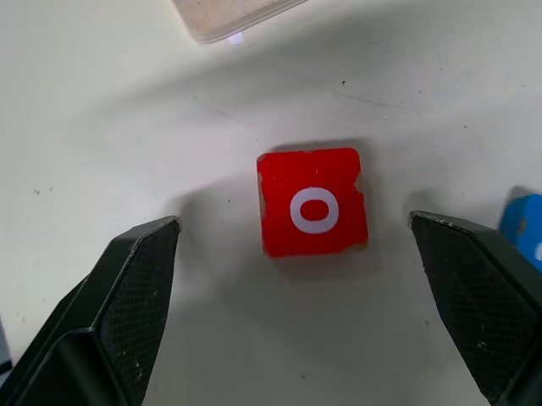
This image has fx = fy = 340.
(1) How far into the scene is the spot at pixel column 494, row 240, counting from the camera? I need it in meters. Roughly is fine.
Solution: 0.07 metres
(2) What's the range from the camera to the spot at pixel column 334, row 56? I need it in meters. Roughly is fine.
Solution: 0.12 metres
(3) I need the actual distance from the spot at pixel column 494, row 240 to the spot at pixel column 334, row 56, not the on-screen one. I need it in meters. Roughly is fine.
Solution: 0.08 metres
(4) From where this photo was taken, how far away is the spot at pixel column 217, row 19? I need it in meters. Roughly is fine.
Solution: 0.12 metres
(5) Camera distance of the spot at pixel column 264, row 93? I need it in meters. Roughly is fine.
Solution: 0.12 metres
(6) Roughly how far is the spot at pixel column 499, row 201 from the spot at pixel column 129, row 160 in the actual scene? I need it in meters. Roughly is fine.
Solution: 0.13 metres
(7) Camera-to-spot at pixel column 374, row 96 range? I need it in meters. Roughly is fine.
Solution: 0.12 metres
